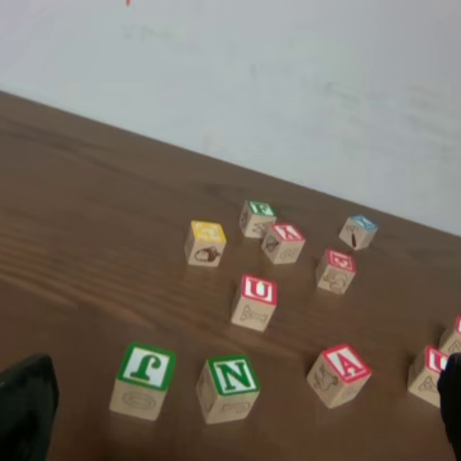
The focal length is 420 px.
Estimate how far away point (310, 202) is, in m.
0.59
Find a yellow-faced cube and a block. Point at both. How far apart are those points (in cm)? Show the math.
Yellow-faced cube: pixel (206, 241), depth ~ 38.4 cm
Block: pixel (146, 370), depth ~ 24.9 cm
Gap across the image ~ 7.8 cm
Depth gap = 38.4 - 24.9 = 13.5 cm
Total distance = sqrt(gap across the image**2 + depth gap**2) = sqrt(7.8**2 + 13.5**2) = 15.6 cm
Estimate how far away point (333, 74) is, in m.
0.55
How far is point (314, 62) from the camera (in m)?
0.55
